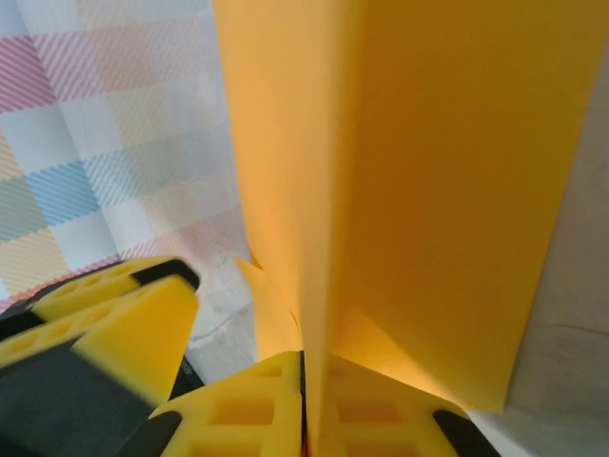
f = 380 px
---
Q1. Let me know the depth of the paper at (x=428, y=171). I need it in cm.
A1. 6.6cm.

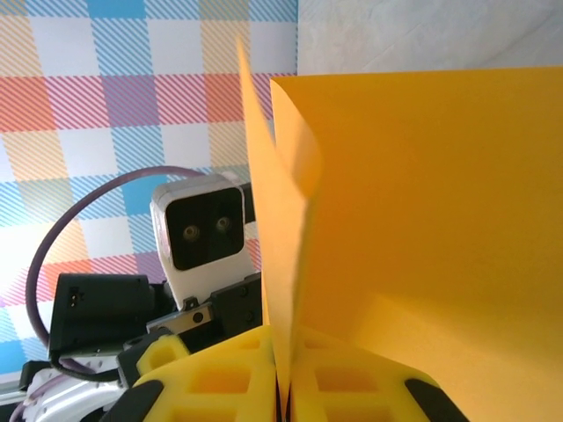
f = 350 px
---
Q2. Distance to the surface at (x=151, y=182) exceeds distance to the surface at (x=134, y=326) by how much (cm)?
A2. 41.9cm.

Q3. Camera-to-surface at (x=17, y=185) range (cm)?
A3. 58.5cm.

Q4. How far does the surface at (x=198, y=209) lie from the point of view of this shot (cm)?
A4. 16.7cm.

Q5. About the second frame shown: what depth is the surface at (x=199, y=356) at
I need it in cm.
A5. 7.2cm.

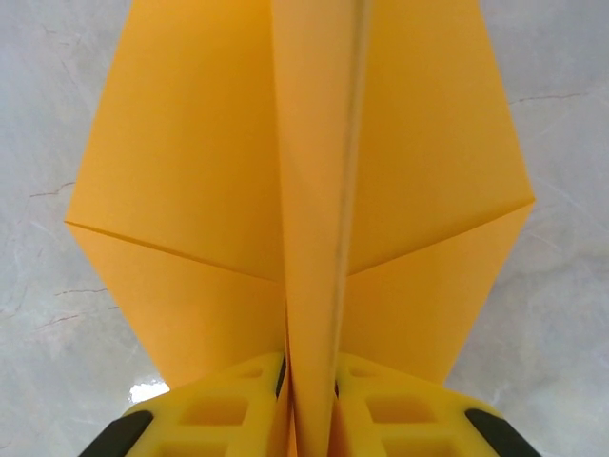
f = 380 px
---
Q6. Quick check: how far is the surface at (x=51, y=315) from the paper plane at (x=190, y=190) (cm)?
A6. 5.2cm.

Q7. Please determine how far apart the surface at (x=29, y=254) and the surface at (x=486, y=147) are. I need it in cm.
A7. 11.0cm.

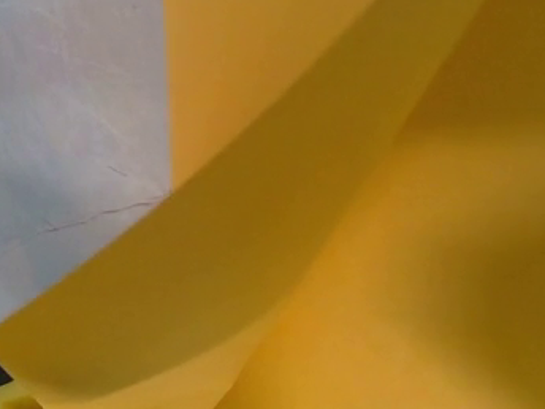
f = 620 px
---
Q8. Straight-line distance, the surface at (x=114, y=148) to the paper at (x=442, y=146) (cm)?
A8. 8.0cm.

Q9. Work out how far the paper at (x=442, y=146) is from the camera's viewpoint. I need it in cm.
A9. 9.3cm.

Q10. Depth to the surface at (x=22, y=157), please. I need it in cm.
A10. 17.5cm.

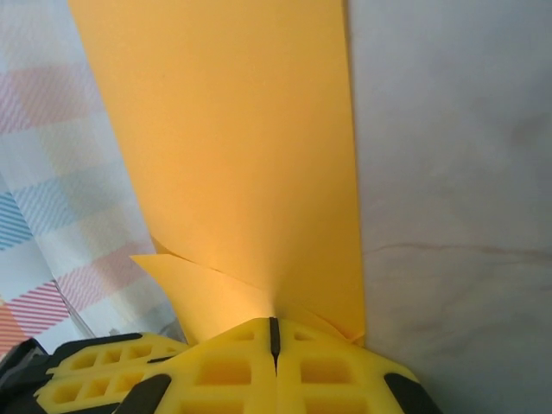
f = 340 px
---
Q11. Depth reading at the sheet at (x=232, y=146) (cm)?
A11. 7.7cm.

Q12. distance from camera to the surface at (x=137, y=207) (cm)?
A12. 13.9cm.

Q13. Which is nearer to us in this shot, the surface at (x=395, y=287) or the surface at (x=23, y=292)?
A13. The surface at (x=395, y=287).

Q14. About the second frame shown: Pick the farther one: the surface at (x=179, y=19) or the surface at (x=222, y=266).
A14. The surface at (x=179, y=19).

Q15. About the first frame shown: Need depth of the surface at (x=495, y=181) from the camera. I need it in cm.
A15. 5.8cm.

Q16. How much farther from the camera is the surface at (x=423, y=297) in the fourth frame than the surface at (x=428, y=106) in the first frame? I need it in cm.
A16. 4.4cm.

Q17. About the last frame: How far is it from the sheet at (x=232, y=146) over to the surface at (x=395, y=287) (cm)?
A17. 4.5cm.

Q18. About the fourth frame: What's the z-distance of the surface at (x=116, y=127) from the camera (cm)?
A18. 14.0cm.

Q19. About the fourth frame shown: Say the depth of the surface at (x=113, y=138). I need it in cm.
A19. 14.3cm.

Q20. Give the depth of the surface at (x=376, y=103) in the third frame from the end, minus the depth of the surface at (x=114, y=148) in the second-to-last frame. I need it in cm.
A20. -7.1cm.

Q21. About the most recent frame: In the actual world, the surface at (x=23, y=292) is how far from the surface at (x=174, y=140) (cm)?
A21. 61.8cm.

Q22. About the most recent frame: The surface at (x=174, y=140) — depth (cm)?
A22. 9.4cm.

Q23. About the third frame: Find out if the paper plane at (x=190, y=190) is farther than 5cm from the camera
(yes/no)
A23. Yes.

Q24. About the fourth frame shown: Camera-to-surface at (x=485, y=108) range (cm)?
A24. 8.8cm.

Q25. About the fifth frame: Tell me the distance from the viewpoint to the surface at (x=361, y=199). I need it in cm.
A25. 5.8cm.

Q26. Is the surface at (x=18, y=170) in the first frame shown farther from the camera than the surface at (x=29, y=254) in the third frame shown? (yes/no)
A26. Yes.

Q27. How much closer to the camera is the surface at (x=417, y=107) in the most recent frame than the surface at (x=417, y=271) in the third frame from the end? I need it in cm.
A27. 3.4cm.

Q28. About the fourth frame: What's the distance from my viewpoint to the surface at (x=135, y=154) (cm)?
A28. 14.0cm.

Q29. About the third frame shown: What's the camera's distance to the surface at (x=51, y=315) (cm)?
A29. 9.5cm.

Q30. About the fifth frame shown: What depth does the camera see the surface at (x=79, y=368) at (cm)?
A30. 15.1cm.

